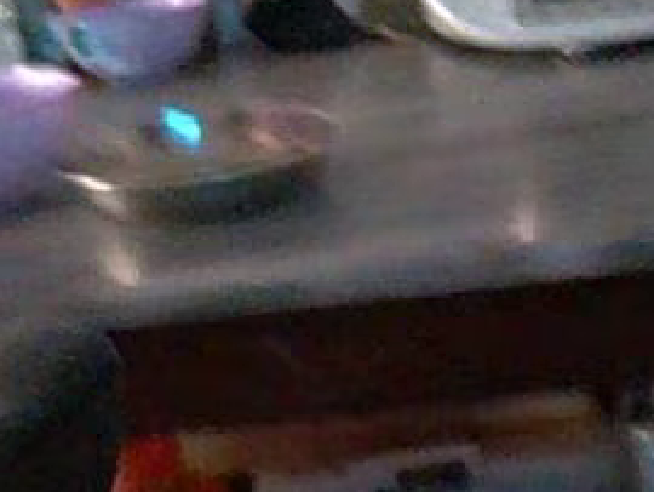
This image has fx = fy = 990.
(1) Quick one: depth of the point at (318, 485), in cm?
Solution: 98.2 centimeters
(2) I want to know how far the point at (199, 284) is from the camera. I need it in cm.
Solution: 42.6 centimeters
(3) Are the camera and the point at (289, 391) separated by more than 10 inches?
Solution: Yes
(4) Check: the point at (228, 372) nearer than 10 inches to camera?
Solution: No
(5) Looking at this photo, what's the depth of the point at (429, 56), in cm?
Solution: 84.7 centimeters
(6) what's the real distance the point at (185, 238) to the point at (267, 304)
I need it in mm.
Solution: 76 millimeters
